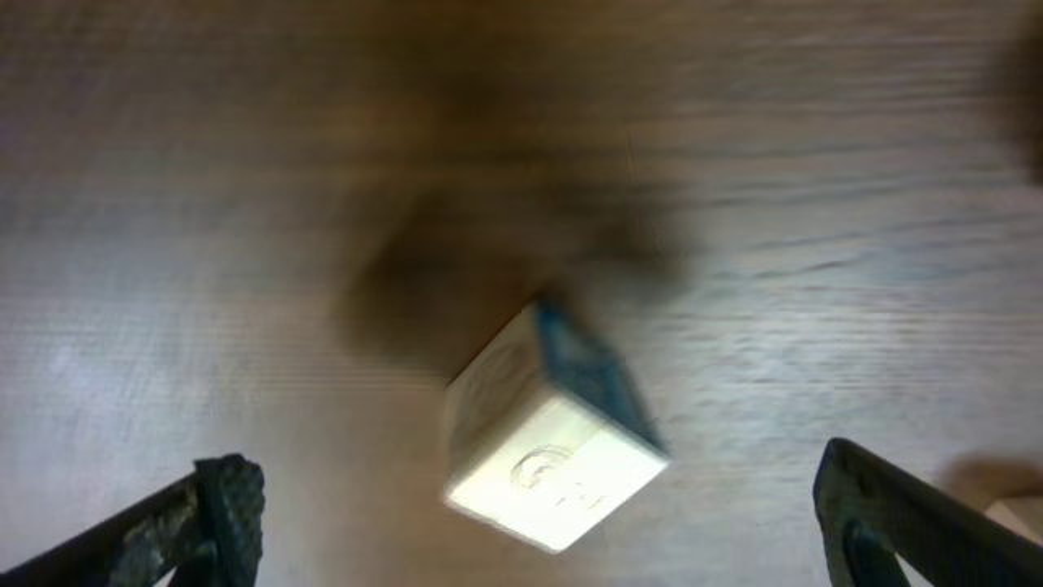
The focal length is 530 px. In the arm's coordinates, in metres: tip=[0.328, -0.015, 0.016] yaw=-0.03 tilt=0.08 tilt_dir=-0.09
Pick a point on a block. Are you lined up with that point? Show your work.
Block: at (556, 450)
Going straight down, the gripper lands at: (517, 482)
Gap right in the image ~ 0.006 m
Gap up in the image ~ 0.009 m
Image right, in the arm's axes = (cos(yaw), sin(yaw)) = (cos(-0.03), sin(-0.03)) = (1.000, -0.030)
Image up, in the arm's axes = (-sin(yaw), cos(yaw)) = (0.030, 1.000)
Move = gap right * image right + gap up * image up = 0.006 * (1.000, -0.030) + 0.009 * (0.030, 1.000) = (0.006, 0.009) m
New position = tip + move = (0.328, -0.015) + (0.006, 0.009) = (0.334, -0.006) m
Distance to move = sqrt(0.006**2 + 0.009**2) = 0.011 m
Lined up (within 0.02 m)? 0.011 < 0.02, so yes
